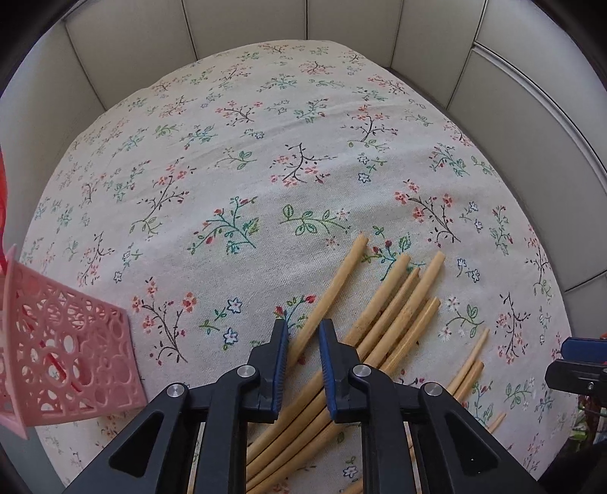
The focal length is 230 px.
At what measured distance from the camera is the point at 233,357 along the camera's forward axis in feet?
0.402

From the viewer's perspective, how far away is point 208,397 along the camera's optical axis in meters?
0.068

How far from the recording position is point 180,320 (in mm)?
129

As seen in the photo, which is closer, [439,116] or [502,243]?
[502,243]

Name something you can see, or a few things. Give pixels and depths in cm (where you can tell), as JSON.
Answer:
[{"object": "floral table", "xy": [228, 171], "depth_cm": 17.3}, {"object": "pink basket", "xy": [68, 361]}]

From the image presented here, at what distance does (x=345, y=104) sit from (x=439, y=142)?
10.9 centimetres

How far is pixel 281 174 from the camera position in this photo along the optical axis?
0.556 feet

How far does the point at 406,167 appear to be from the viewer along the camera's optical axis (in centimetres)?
17.0

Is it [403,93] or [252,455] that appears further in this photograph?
[403,93]

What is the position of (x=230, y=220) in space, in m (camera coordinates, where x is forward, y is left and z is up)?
(0.153, 0.051, 0.032)

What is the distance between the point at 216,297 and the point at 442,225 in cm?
16.6

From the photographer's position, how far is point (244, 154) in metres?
0.180

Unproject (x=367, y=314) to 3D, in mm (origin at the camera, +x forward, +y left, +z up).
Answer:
(128, -35, -27)

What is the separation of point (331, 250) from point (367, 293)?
0.035m

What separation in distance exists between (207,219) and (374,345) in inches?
5.43

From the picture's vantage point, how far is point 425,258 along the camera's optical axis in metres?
0.144

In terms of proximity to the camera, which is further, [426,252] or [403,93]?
[403,93]

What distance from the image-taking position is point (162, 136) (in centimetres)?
19.9
